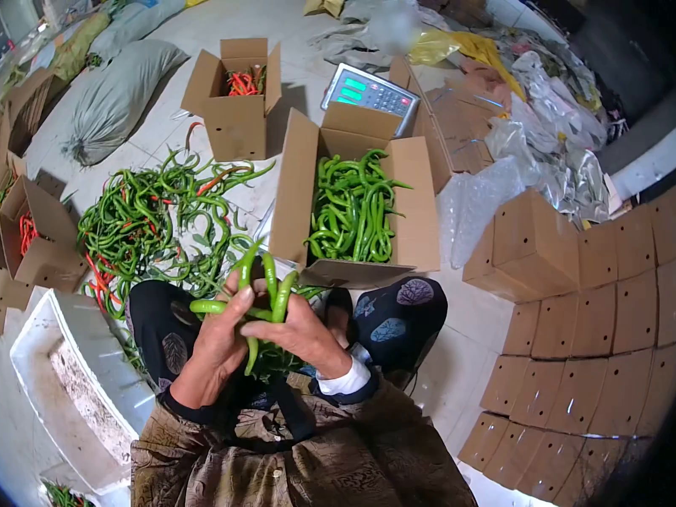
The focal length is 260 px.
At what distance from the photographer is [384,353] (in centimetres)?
42.4

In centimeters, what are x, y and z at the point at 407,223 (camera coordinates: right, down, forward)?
(15.1, -6.2, 54.5)

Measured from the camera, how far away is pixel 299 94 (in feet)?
3.331

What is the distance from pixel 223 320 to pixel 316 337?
11.0 cm

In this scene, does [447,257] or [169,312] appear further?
[447,257]

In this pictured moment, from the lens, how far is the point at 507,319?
99.5cm

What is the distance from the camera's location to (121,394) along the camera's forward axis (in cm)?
44.1

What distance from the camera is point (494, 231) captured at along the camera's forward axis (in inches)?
32.28

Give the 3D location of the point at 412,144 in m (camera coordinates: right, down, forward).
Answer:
(0.188, -0.264, 0.582)

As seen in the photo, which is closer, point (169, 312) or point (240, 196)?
point (169, 312)

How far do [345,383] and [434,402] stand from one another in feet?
2.551

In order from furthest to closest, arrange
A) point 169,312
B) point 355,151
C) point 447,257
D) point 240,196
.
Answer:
point 447,257 > point 240,196 > point 355,151 > point 169,312

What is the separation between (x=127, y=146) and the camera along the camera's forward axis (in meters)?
0.778

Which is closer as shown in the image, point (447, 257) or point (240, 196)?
point (240, 196)

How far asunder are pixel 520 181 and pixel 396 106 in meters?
0.677

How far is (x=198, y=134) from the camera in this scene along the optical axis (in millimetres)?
857

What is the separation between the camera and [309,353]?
293 mm

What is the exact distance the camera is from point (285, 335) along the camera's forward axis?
0.959 ft

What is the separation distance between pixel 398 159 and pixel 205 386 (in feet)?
1.976

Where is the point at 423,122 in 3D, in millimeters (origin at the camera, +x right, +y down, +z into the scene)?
(237, -343, 603)

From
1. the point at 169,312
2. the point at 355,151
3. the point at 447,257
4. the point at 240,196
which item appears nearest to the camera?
the point at 169,312

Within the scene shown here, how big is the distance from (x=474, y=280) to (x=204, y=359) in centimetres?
92.6

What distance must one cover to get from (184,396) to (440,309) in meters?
0.411
